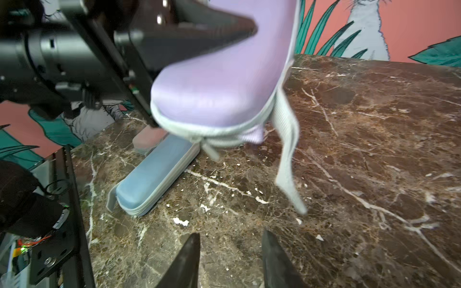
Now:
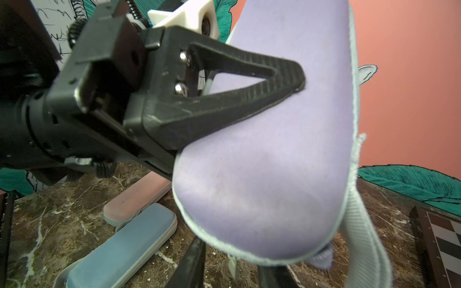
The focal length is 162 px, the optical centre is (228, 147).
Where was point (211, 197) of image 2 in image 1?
moved
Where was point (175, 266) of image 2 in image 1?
[203, 178]
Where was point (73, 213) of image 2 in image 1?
[113, 152]
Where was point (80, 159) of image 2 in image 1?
moved
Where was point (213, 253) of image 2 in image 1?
[237, 164]
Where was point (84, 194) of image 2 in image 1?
[118, 137]
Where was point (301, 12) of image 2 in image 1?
out of view
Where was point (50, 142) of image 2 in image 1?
moved
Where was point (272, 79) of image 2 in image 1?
moved
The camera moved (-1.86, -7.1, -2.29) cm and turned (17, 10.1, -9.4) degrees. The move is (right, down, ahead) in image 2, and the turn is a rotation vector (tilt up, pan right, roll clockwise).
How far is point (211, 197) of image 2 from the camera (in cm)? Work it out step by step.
Match in image 1: it moved, so can't triangulate
Depth by eye ≈ 6.8 cm
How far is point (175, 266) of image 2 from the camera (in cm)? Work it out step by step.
Match in image 1: (203, 178)
Lens distortion: small, but non-square pixels can throw off triangulation
Depth by eye ≈ 29.0 cm
